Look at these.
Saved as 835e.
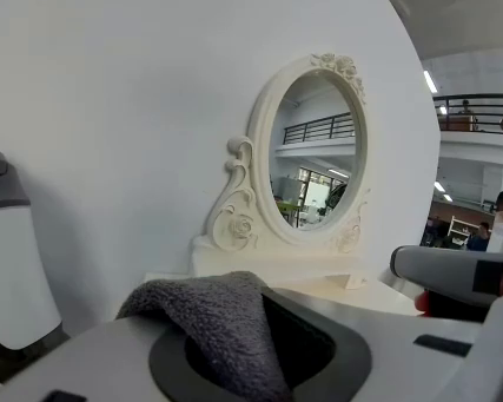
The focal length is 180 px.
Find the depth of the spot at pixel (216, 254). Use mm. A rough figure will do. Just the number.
480
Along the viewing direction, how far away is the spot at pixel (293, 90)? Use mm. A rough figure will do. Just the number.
509
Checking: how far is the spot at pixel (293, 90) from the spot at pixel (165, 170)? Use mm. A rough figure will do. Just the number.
451
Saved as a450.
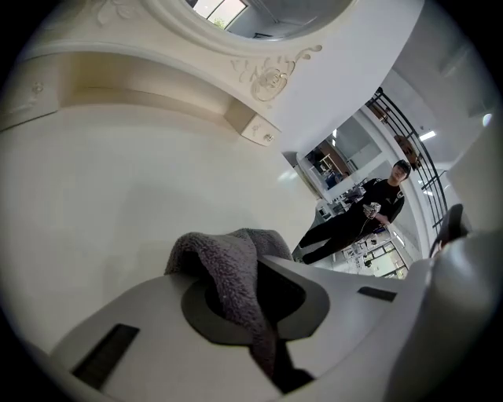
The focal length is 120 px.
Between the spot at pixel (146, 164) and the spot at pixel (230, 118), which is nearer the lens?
spot at pixel (146, 164)
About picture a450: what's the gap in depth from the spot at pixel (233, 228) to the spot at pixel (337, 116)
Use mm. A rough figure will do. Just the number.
716
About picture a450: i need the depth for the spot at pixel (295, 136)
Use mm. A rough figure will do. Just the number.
782
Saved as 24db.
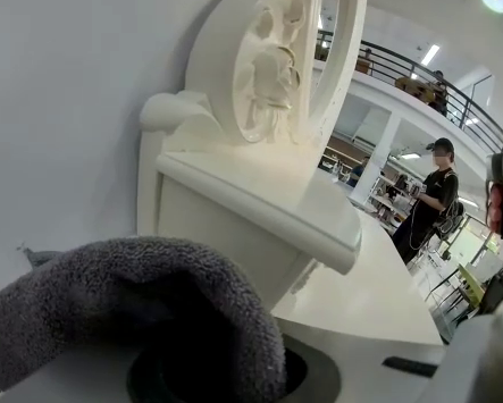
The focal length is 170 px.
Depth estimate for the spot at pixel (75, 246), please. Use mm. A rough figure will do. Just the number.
89
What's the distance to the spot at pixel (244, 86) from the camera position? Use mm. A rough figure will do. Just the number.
140
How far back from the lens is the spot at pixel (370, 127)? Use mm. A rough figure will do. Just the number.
4928
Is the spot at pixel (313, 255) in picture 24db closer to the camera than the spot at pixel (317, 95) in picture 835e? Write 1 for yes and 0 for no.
1
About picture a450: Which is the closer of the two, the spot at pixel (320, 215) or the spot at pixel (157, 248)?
spot at pixel (157, 248)
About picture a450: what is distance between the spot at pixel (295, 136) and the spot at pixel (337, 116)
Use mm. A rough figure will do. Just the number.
618
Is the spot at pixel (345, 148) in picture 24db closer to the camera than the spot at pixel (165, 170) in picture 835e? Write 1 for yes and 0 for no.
0
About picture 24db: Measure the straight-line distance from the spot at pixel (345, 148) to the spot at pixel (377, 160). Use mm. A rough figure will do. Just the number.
2797
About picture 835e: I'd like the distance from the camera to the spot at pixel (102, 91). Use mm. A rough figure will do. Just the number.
316
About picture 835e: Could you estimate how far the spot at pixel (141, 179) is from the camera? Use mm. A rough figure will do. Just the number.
403
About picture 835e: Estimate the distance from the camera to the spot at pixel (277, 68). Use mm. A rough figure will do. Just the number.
455
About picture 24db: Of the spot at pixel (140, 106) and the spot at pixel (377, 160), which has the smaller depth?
spot at pixel (140, 106)
